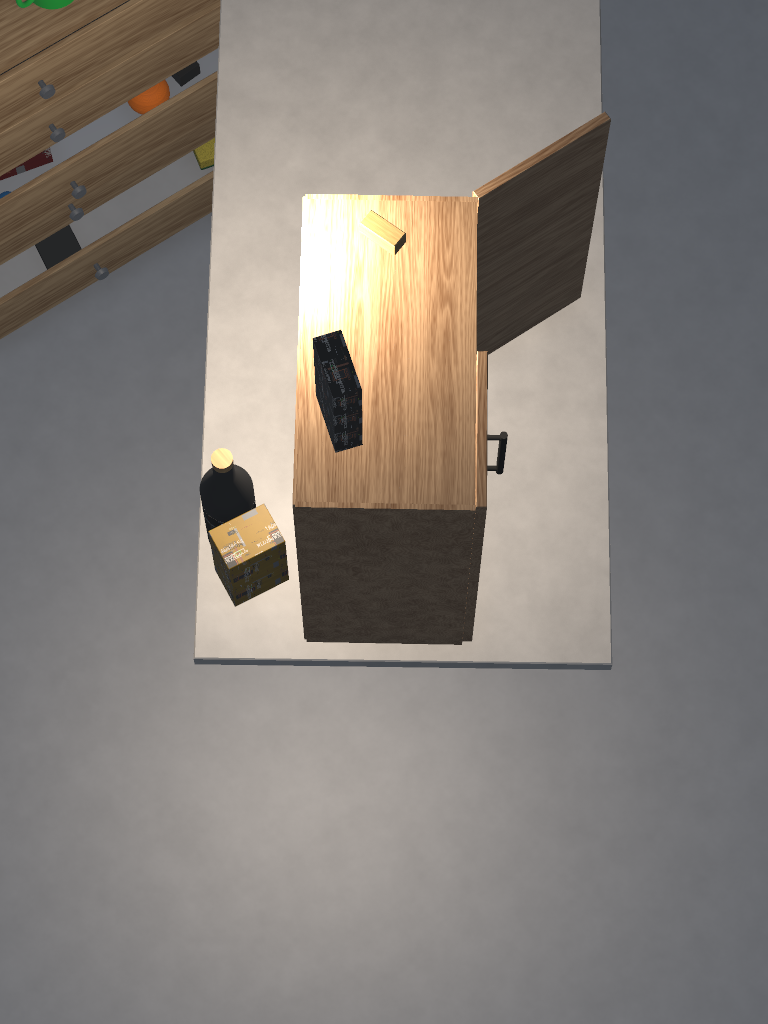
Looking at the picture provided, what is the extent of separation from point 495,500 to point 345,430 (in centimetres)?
67.5

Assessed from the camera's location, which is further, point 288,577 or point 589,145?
point 288,577

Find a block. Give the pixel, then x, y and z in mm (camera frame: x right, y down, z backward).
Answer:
[382,232], at (-2, -361, -3350)

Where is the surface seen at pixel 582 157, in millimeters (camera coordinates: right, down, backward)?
(267, -477, -3494)

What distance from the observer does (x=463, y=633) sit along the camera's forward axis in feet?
12.253

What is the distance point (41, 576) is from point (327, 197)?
1.537 meters

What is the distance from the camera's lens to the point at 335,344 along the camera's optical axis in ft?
10.264

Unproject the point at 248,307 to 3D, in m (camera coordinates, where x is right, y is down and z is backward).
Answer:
(-0.207, -0.312, -3.958)

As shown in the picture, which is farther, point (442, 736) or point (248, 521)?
point (442, 736)

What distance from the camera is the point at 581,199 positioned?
3.621 meters

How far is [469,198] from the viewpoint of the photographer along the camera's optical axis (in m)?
3.399

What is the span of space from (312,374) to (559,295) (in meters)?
0.701

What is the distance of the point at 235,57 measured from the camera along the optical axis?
161.81 inches

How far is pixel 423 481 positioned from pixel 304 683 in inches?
57.35

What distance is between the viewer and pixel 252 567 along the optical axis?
367.5 centimetres

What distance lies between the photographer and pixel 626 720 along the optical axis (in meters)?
4.639

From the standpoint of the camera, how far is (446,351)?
3.323m

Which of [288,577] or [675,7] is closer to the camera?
[288,577]
